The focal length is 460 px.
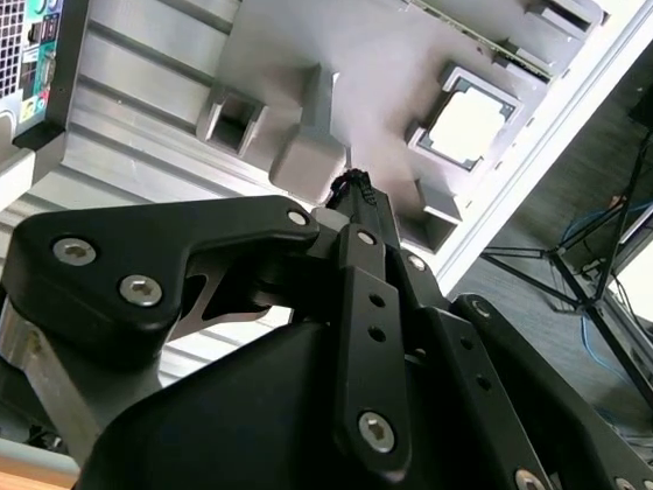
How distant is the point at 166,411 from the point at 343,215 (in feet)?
0.329

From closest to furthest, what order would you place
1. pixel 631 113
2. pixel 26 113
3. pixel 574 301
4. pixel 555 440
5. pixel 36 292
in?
1. pixel 36 292
2. pixel 555 440
3. pixel 26 113
4. pixel 574 301
5. pixel 631 113

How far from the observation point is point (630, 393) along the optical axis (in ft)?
5.820

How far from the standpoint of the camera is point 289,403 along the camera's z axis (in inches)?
2.85

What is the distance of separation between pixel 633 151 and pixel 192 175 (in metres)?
1.291

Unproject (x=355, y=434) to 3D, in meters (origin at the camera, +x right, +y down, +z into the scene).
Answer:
(0.004, 0.026, 0.064)

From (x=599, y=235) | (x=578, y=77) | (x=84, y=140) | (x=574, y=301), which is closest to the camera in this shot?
(x=578, y=77)

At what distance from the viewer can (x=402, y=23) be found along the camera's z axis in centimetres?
30.2

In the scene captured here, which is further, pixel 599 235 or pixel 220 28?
pixel 599 235

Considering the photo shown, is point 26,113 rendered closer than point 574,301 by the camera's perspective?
Yes

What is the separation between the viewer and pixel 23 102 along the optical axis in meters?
0.293

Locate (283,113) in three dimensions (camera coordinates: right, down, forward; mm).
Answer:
(-31, -97, 338)

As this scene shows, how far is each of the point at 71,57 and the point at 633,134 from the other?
134.8 centimetres

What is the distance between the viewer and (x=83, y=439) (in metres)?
0.068

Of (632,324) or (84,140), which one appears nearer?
(84,140)

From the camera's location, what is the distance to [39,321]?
0.074m

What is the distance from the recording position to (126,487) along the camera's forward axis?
52mm

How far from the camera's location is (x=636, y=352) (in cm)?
115.5

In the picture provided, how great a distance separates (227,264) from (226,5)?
0.265 m

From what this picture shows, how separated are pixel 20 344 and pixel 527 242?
148.3cm

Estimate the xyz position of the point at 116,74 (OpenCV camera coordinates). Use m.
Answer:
(-0.152, -0.123, 0.329)

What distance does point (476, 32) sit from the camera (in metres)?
0.303

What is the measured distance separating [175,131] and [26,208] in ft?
0.508
